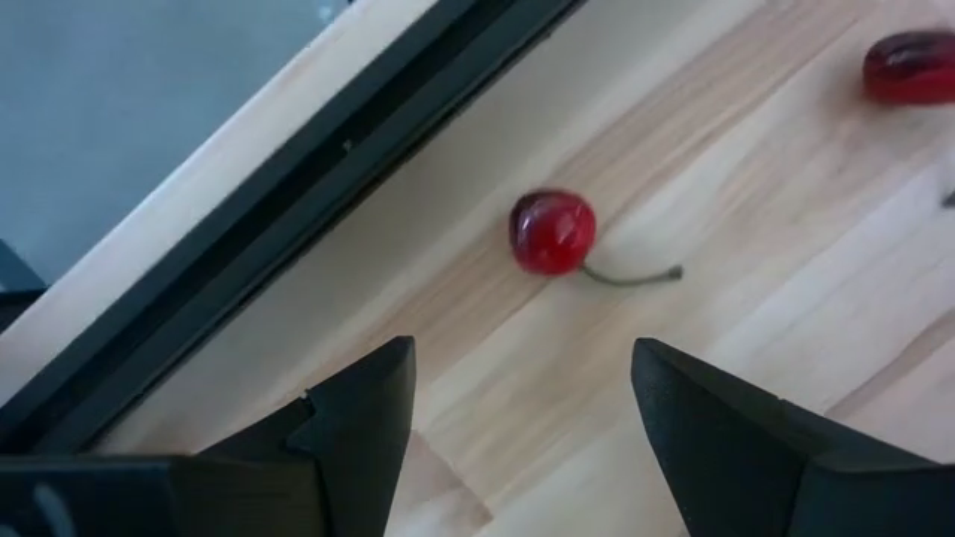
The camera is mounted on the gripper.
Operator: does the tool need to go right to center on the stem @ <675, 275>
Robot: Yes
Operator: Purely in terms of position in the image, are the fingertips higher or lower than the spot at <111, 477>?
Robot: Higher
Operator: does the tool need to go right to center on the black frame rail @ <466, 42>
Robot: No
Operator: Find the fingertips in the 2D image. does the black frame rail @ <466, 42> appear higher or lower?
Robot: Higher
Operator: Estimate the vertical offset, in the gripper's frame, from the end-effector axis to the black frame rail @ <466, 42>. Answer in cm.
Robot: Up 6.8 centimetres
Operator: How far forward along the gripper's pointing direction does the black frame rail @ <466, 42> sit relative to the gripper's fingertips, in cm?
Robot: About 3.4 centimetres
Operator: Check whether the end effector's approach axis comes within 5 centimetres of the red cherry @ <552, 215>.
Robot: Yes
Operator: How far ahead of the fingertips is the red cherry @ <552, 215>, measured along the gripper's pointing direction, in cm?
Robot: About 2.3 centimetres
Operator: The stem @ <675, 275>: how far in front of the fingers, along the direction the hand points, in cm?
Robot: About 3.4 centimetres
